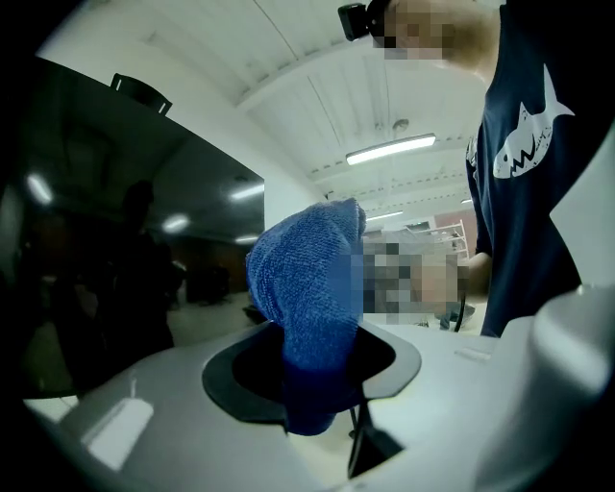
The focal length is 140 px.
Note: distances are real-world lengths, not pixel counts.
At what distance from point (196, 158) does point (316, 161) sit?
7.294ft

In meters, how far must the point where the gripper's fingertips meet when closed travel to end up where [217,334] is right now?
0.46

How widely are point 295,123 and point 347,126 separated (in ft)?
2.18

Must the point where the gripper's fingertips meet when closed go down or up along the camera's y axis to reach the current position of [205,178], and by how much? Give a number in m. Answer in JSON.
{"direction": "up", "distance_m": 0.271}

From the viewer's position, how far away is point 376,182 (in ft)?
9.77

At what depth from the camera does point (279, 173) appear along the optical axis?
63.78 inches

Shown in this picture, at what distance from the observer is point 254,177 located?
2.076 ft

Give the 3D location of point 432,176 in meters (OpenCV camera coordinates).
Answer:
(2.898, -1.594, 2.634)

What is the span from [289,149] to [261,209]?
1728 millimetres

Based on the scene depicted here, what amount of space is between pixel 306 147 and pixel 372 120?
3.211 ft

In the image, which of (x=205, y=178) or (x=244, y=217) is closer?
(x=205, y=178)

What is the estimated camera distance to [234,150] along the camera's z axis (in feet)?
3.37

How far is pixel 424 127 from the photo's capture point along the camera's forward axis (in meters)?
1.40

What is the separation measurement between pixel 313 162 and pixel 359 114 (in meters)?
1.08

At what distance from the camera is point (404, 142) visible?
131.5 cm

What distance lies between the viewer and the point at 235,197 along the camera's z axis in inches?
20.52

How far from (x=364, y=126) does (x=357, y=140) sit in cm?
26.8

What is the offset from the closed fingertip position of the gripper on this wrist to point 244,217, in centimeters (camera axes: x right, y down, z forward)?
(-27.4, -16.0, 44.7)

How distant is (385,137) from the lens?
1.70 meters

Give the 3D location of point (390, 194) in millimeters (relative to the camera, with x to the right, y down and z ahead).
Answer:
(2051, -1254, 3317)

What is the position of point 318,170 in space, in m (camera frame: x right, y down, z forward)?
(0.157, -1.340, 2.484)

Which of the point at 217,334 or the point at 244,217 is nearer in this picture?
the point at 217,334

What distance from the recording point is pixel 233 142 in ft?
3.29
